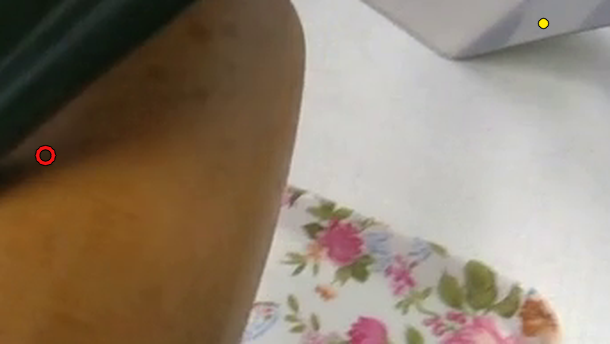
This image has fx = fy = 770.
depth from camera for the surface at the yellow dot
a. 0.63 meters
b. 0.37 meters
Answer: b
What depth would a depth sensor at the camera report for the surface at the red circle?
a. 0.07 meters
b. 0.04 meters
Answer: a
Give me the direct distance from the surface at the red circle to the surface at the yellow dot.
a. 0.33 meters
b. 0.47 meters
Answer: a
